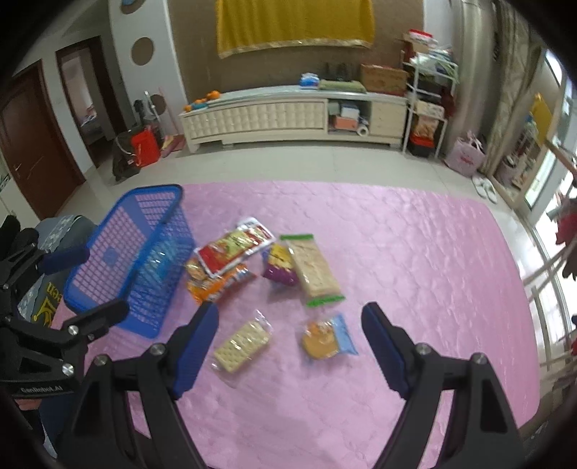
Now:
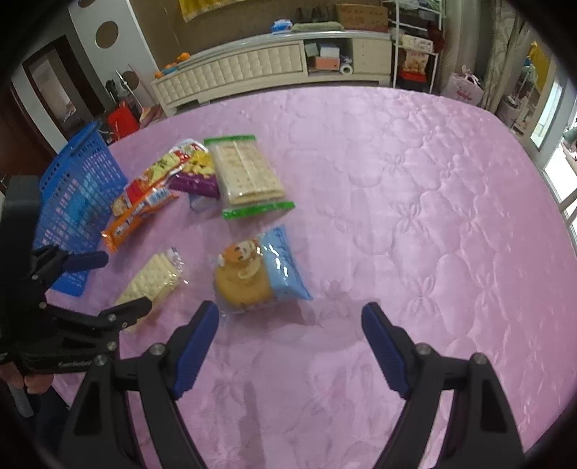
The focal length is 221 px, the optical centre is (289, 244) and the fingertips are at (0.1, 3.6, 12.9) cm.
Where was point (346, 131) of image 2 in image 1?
[375, 238]
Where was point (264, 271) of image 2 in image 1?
[336, 341]
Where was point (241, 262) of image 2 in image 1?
[321, 334]
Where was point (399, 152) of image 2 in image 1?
[408, 259]
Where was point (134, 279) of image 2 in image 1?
[232, 337]
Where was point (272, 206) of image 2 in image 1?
[333, 298]
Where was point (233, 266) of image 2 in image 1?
[316, 336]
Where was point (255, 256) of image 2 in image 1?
[330, 332]
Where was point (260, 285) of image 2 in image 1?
[332, 348]
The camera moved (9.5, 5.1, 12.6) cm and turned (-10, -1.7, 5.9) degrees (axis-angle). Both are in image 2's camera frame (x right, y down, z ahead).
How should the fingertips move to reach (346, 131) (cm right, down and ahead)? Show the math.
In image 1: (375, 238)
Lens distortion: too large to triangulate
Depth ≈ 25.5 cm
Right of the camera ≈ 7.4 cm
Down from the camera ≈ -14.8 cm
Offset = (right, down, depth) - fingertips = (7.4, -14.8, 25.5) - (0.1, 3.6, 12.9) = (7.3, -18.4, 12.6) cm
Between the fingers? no
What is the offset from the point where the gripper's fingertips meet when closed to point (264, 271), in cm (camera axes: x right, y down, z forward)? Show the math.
In image 1: (336, 341)
Lens distortion: too large to triangulate
Depth ≈ 15.5 cm
Right of the camera = (x - centre x) × depth / focal length = (264 - 289) × 15.5 / 221 = -1.8 cm
Down from the camera = (y - centre y) × depth / focal length = (271 - 244) × 15.5 / 221 = 1.9 cm
Offset = (right, down, depth) - fingertips = (-1.8, 1.9, 15.5) - (0.1, 3.6, 12.9) = (-1.9, -1.7, 2.6) cm
Between the fingers? no
